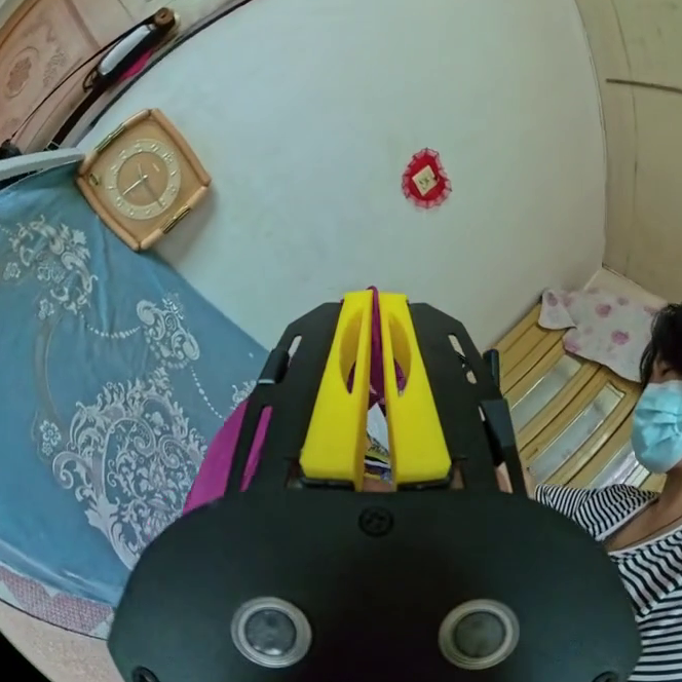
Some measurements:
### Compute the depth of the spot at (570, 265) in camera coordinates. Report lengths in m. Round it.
about 3.17 meters

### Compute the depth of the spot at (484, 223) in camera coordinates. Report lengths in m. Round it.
about 2.29 meters

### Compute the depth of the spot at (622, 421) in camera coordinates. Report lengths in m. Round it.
about 2.20 meters

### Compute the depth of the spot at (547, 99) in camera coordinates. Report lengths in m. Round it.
about 1.57 meters

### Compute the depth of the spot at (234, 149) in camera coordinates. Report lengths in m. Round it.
about 1.42 meters

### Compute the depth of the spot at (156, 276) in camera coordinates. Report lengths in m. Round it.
about 1.54 meters

